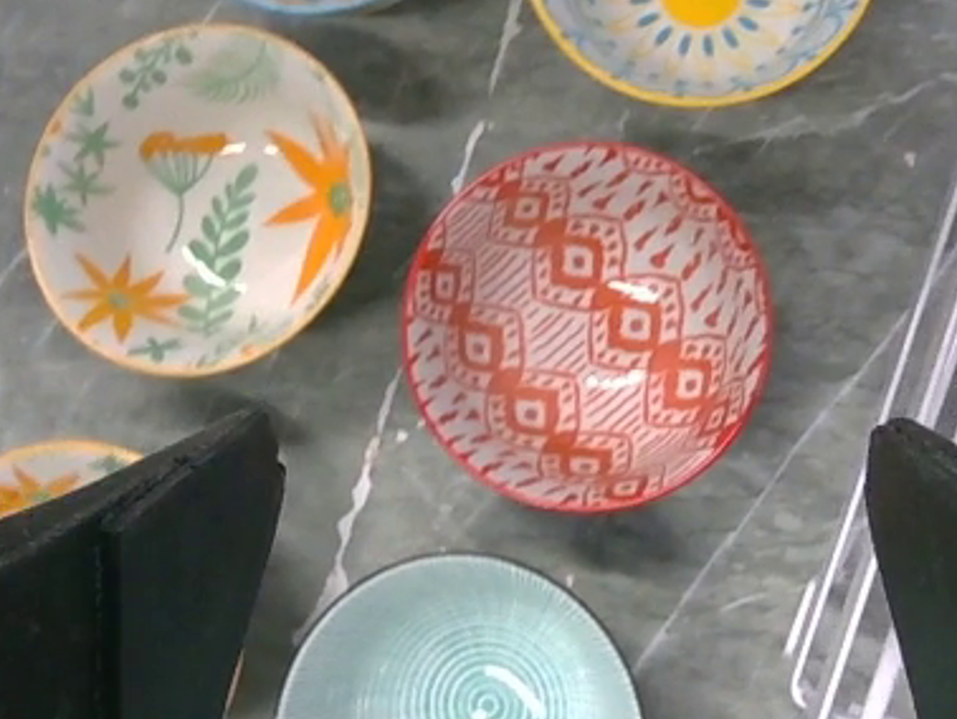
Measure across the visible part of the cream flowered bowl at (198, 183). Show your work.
Actual size ≈ 12.1 cm
Opposite edges: (39, 279), (358, 119)
Size in pixels = √((358 − 39)² + (279 − 119)²) = 357 px
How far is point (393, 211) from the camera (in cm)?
38.3
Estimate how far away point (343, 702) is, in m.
0.321
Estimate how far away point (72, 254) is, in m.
0.343
